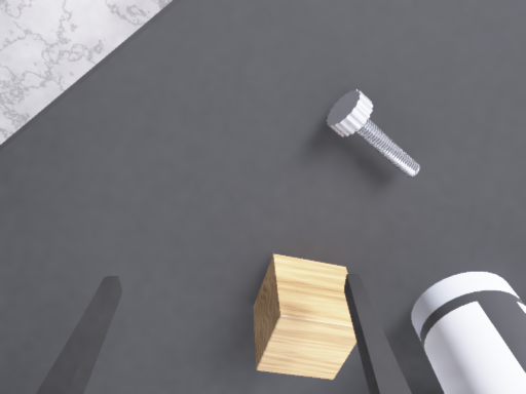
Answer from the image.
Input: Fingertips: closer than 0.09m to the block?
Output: yes
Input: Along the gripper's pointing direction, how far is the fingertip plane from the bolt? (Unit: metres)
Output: It's 0.039m.
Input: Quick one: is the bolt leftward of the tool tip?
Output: no
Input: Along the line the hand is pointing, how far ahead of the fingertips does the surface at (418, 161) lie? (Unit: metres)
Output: Approximately 0.060m.
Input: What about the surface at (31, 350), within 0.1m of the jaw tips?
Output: no
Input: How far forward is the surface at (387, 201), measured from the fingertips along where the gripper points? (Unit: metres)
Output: Approximately 0.059m.
